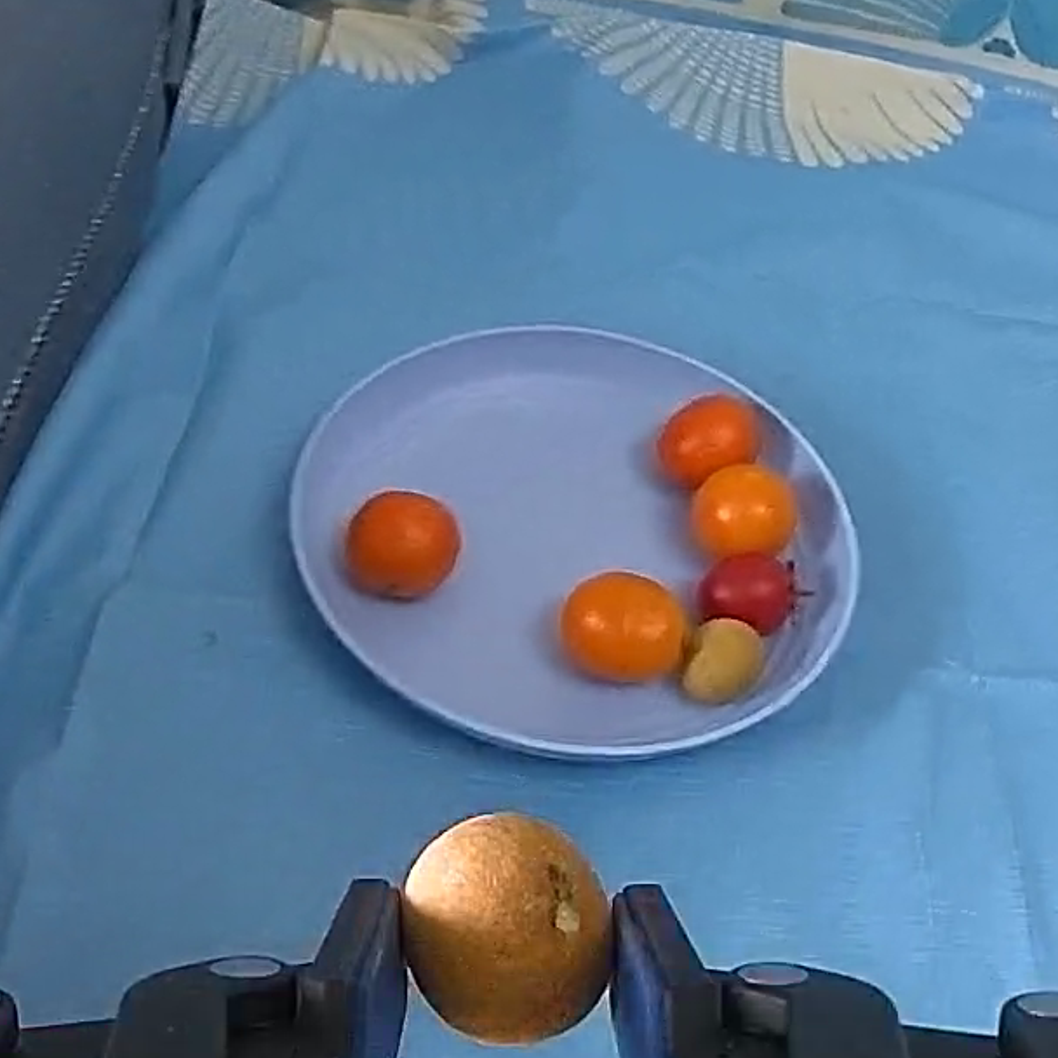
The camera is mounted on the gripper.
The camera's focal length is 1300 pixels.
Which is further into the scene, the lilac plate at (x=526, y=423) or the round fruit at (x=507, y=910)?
lilac plate
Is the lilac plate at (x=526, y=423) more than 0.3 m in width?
no
